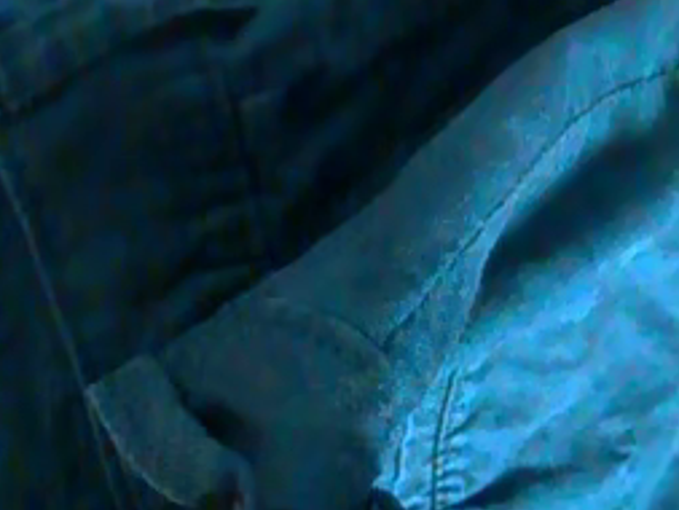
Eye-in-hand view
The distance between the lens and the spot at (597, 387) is 20.1 cm.
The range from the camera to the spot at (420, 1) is 17.4 cm.
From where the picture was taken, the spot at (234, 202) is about 16.5 cm away.
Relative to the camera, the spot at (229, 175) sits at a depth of 16.4 cm.
